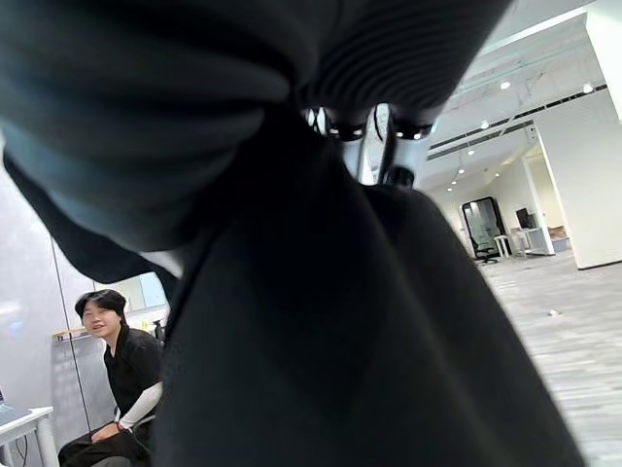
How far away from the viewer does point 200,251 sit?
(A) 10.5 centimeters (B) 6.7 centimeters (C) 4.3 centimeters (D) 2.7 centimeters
B
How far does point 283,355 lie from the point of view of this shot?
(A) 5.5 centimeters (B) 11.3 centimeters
A
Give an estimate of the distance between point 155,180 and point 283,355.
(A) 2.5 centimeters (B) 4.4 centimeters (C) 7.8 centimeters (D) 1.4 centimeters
B
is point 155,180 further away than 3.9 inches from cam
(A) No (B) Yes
A
